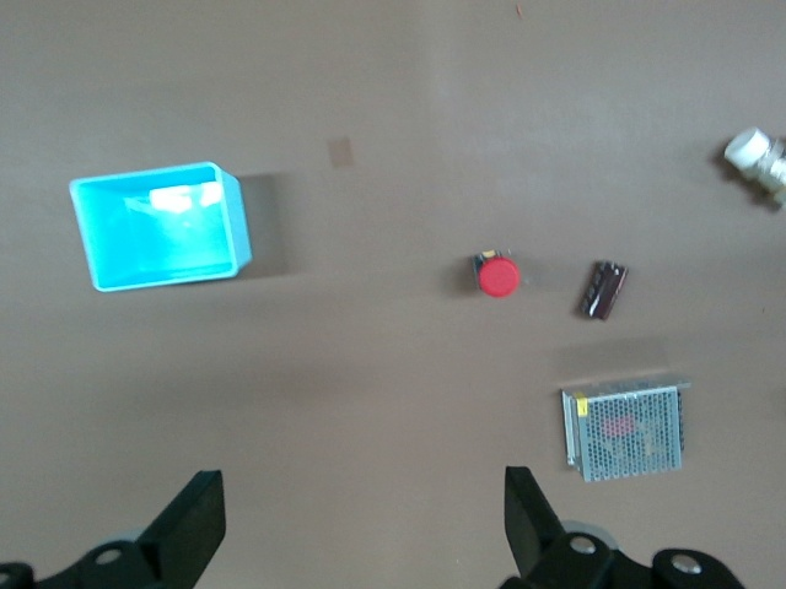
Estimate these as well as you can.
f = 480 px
Query: Was the camera aimed too far left to have the cyan box near [242, 234] centred?
Result: no
Query: Drag the cyan box near [242, 234] horizontally toward the nearest side edge of the frame. Which of its sides is at the back, left or right?
Result: right
